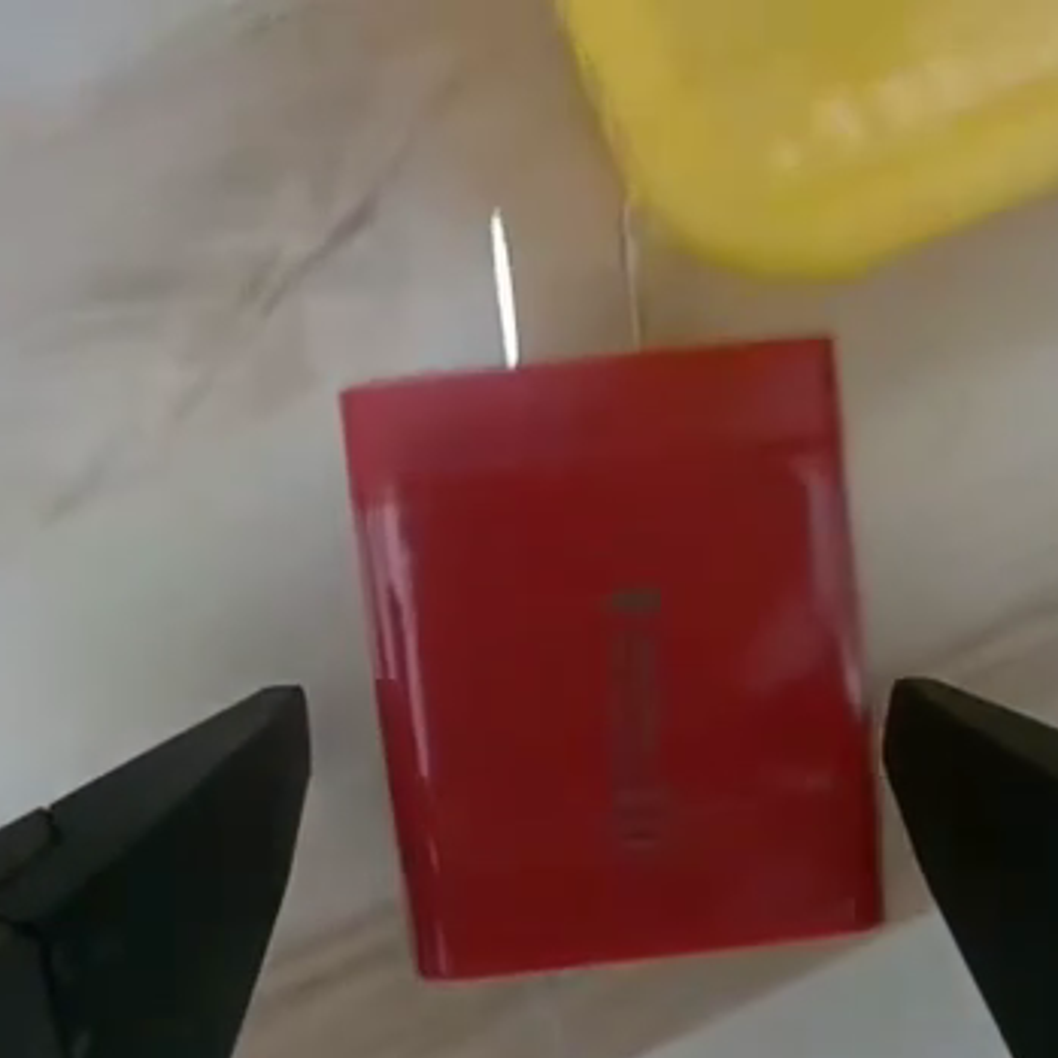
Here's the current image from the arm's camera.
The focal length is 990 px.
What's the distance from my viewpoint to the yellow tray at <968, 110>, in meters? 0.060 meters
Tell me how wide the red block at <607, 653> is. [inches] 1.7 inches
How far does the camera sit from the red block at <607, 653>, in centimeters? 8.8 centimeters
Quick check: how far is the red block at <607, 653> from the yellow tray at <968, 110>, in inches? 2.0 inches
